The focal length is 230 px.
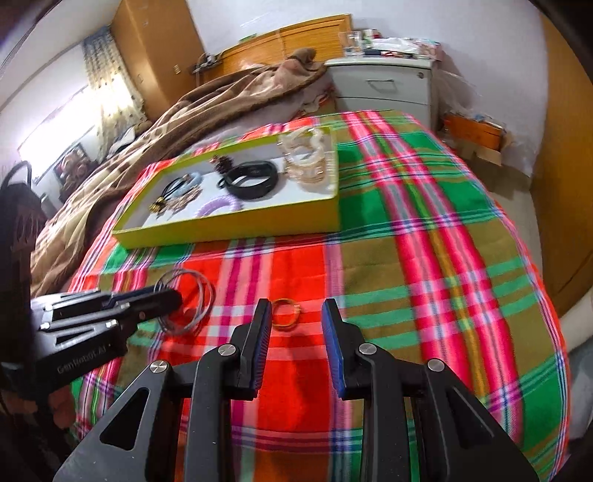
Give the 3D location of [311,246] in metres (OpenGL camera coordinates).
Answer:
(0.012, 0.002, -0.176)

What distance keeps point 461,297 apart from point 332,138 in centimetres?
19.5

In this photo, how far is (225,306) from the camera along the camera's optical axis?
15.8 cm

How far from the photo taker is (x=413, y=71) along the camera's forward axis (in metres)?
0.508

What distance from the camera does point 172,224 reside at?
19.1cm

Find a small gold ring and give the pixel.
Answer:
(284, 314)

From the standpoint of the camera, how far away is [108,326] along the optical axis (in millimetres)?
85

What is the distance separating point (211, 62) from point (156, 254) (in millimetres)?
1964

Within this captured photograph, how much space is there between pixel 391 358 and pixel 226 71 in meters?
2.073

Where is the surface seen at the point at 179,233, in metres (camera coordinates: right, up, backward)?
(-0.112, 0.015, -0.201)

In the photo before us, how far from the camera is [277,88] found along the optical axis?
0.698 meters

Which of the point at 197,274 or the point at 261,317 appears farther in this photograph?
the point at 197,274

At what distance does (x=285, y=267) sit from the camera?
0.168 metres

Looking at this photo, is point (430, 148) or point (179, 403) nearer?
point (179, 403)

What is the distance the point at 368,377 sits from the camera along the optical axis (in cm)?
6.6

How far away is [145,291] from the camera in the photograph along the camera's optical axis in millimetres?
145

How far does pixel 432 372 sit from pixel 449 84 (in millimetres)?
1118

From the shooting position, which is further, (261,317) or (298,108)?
(298,108)

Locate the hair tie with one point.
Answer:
(193, 303)
